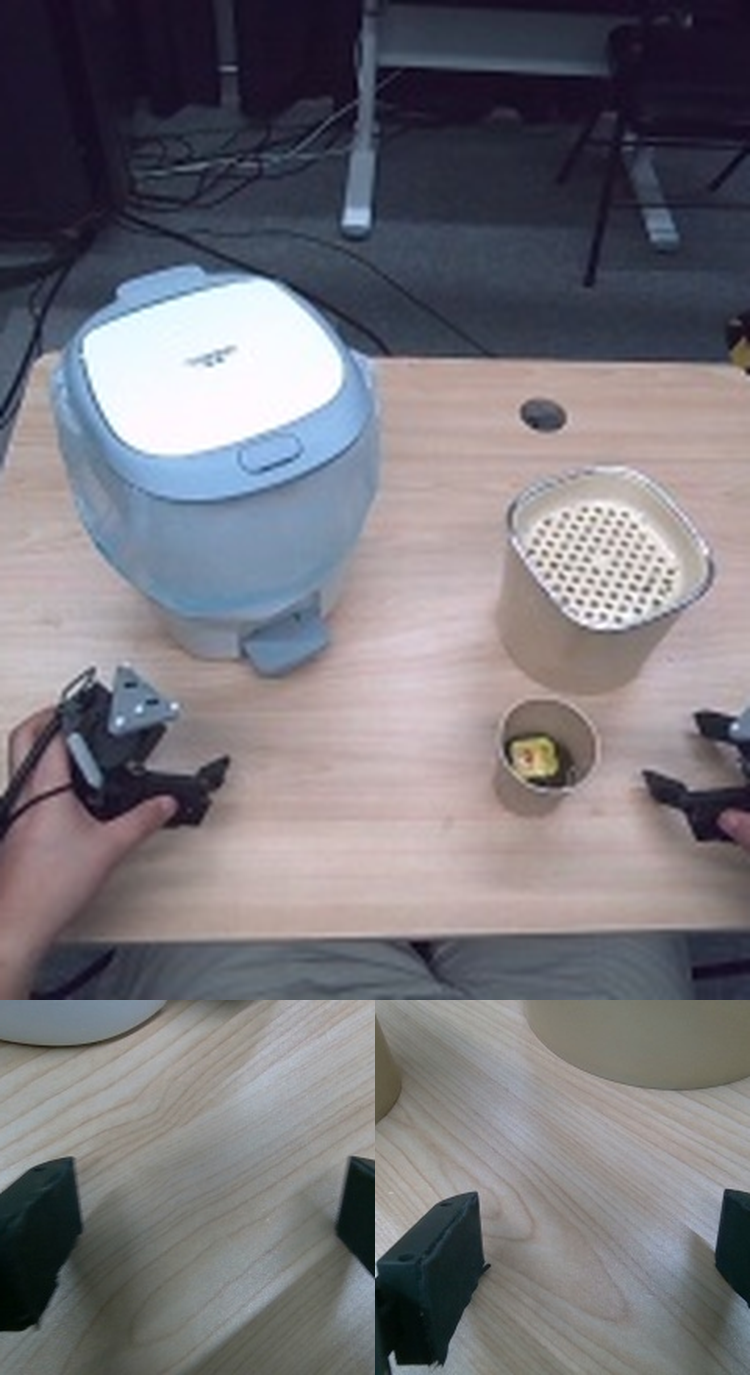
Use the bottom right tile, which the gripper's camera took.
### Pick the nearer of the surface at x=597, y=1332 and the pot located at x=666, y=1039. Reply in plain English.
Between the surface at x=597, y=1332 and the pot located at x=666, y=1039, the lens is nearest to the surface at x=597, y=1332.

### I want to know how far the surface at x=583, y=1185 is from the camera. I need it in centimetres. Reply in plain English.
Seen from the camera, the surface at x=583, y=1185 lies at a depth of 12 centimetres.

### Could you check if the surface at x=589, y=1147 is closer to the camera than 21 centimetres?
Yes

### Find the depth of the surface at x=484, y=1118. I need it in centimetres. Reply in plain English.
From where the picture was taken, the surface at x=484, y=1118 is about 13 centimetres away.

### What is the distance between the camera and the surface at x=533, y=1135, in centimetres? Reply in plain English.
The camera sees the surface at x=533, y=1135 at a depth of 13 centimetres.

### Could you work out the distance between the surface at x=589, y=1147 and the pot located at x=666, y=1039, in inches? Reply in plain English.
Taking depth into account, the surface at x=589, y=1147 and the pot located at x=666, y=1039 are 2 inches apart.

